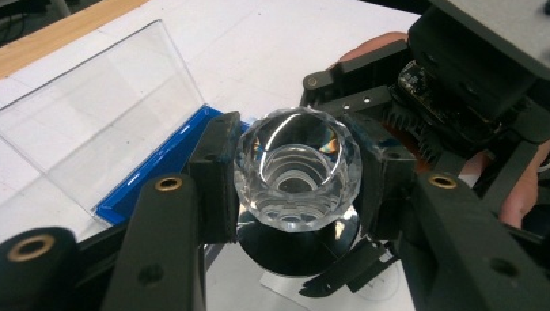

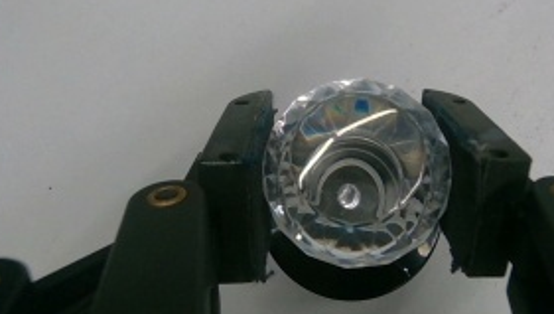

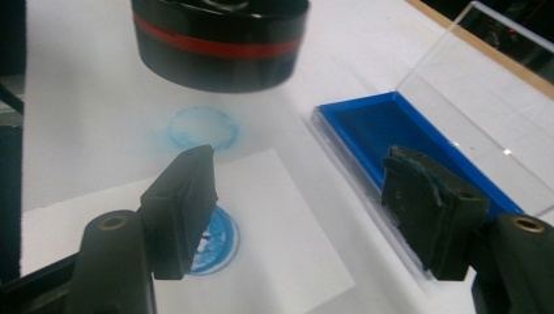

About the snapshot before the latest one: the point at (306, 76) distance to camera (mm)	155
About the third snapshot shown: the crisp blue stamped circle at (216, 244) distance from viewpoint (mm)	153
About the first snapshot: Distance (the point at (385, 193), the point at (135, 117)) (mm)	240
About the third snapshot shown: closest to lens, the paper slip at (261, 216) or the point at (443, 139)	paper slip at (261, 216)
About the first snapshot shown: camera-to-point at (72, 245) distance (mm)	60
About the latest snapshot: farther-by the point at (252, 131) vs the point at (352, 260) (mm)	51
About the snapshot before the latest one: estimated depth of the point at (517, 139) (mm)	140
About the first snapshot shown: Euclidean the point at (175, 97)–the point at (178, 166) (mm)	71
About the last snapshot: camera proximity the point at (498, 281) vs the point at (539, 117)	point at (498, 281)
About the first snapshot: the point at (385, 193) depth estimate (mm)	82
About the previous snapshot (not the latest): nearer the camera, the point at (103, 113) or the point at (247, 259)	point at (247, 259)
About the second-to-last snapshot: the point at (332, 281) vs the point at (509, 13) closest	point at (332, 281)
